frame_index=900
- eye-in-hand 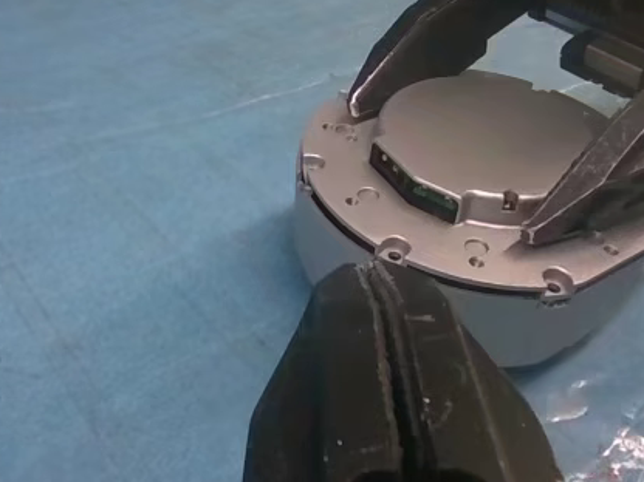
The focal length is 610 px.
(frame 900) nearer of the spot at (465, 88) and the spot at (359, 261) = the spot at (359, 261)
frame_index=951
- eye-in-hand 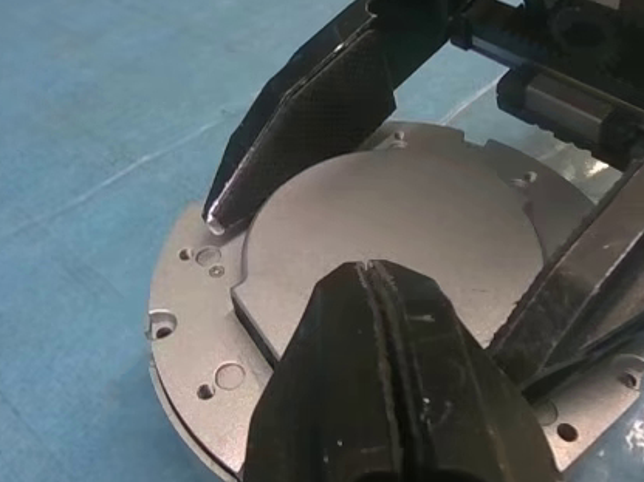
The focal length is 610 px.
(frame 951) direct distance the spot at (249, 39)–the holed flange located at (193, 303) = 18 cm
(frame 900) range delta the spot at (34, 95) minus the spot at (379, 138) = 9 cm
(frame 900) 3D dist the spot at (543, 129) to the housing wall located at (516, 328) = 6 cm
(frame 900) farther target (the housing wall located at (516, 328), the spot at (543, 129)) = the spot at (543, 129)
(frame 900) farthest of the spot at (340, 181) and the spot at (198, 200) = the spot at (198, 200)
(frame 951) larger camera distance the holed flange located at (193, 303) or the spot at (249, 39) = the spot at (249, 39)
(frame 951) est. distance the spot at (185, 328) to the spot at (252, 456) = 6 cm
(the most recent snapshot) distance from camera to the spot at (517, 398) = 7 cm
